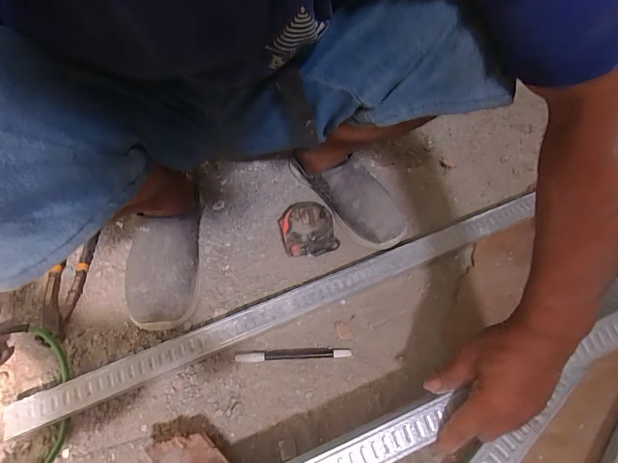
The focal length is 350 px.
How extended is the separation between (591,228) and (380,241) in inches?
10.55

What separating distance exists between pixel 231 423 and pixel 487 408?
10.82 inches

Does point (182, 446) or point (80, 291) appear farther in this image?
point (80, 291)

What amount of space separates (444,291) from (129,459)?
443 mm

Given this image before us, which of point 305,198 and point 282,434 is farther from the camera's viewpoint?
point 305,198

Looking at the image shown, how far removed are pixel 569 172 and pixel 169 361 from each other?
0.451 metres

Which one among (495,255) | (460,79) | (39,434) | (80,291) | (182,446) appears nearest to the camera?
(460,79)

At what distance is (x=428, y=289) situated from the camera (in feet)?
1.689

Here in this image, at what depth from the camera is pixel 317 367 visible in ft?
1.463

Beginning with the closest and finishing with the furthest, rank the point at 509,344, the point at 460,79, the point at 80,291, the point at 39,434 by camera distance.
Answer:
the point at 460,79 → the point at 509,344 → the point at 39,434 → the point at 80,291

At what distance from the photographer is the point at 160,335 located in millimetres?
465

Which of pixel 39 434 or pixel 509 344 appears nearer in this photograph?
pixel 509 344

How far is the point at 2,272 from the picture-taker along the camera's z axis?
224 mm

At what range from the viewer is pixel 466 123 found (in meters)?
0.738

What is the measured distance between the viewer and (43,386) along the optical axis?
428 millimetres

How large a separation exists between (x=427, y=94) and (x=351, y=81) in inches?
2.53

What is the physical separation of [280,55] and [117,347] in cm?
40.7

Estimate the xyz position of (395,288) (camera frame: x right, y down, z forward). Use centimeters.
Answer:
(12.6, 8.3, 51.6)

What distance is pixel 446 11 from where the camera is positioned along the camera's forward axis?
0.236m

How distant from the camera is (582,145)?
0.270 metres

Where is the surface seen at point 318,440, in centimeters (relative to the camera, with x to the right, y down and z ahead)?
(1.1, 23.6, 40.0)

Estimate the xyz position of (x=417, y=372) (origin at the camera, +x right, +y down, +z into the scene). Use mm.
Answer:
(133, 174, 437)

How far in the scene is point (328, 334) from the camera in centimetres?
47.2
